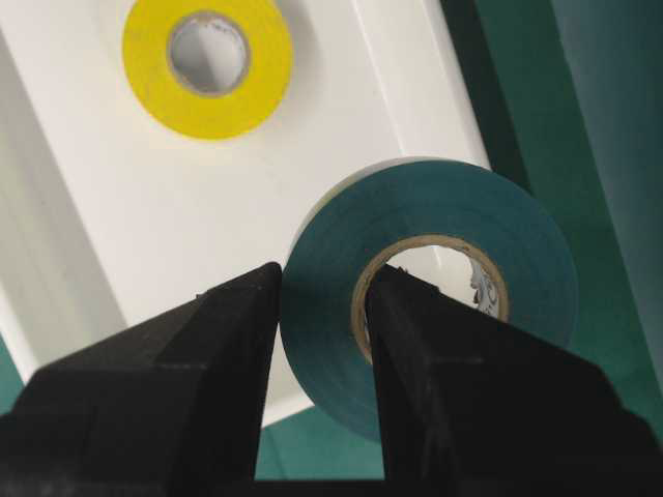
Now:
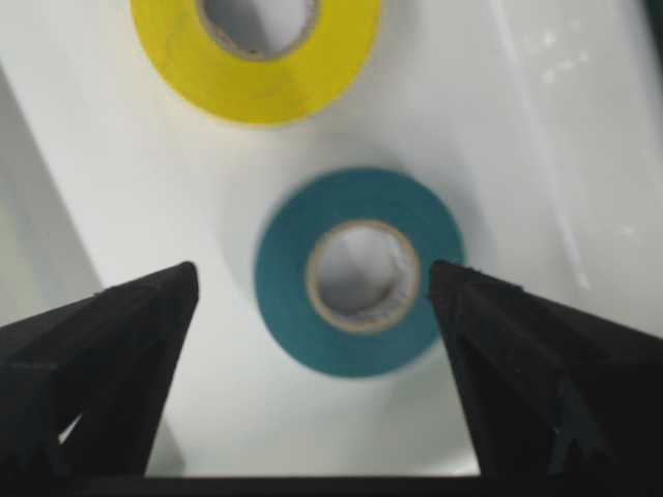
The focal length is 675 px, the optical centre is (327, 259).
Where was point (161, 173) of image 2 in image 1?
[138, 171]
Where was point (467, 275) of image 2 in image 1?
on the gripper
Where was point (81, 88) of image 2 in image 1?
[83, 111]
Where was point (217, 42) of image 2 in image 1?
[180, 85]
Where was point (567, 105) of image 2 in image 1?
[421, 131]
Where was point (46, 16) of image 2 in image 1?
[60, 60]
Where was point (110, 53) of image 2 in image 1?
[104, 87]
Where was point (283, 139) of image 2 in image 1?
[225, 149]
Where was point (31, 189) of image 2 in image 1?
[46, 180]
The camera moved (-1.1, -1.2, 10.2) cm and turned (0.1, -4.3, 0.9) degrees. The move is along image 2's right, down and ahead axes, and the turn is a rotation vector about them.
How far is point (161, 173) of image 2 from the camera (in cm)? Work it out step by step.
In image 1: (138, 171)
Lens distortion: small
With the camera's turn undone = (138, 171) rotated by (-0.1, 4.3, -0.9) degrees = (190, 176)
Shift in x = 190 - 161 = 29 px
Pixels from centre = 190 - 327 = -137 px
Depth = (focal length × move right - pixels from centre × move ahead) / shift = (675 × (-1.1) - (-137) × 10.2) / 29 = (-742.5 - (-1397.4)) / 29 = 654.9 / 29 = 22.6 cm
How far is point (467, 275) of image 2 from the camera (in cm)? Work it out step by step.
In image 1: it moves with the camera, so can't triangulate
Depth ≈ 14.0 cm
